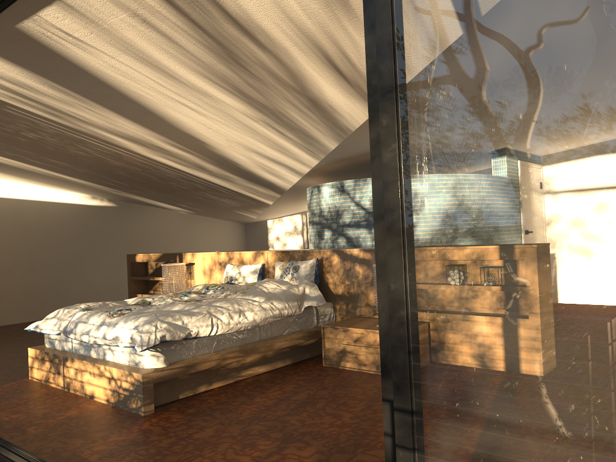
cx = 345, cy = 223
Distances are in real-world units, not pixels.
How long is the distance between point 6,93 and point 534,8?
459 cm

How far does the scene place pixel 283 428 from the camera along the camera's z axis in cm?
312

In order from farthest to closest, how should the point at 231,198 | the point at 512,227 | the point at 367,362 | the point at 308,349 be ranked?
the point at 231,198 > the point at 308,349 > the point at 367,362 > the point at 512,227

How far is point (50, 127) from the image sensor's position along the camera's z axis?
5.22 m

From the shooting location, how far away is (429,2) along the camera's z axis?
4.05 ft

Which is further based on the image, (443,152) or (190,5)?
(190,5)

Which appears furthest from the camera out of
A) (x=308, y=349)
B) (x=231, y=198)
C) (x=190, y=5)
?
(x=231, y=198)

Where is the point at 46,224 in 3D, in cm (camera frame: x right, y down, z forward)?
(-472, 2, 840)

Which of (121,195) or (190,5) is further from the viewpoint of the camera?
(121,195)

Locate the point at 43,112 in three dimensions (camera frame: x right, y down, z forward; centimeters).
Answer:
(-272, -99, 479)

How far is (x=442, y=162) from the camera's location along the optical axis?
1219mm

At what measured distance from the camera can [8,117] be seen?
16.3 ft

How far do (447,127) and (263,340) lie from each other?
139 inches

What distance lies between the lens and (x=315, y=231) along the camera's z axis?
6.57 metres

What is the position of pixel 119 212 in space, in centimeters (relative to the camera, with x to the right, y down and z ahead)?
(-397, -19, 935)

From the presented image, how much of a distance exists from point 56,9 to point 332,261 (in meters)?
3.09

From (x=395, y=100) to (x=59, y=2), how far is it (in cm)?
252

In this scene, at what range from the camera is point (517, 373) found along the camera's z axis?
3.67ft

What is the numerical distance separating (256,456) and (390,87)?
2168 mm

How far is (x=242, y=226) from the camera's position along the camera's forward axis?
37.8 ft

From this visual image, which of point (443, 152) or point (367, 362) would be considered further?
point (367, 362)

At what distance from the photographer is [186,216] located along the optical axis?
10437 mm

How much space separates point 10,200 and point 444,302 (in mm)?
8616
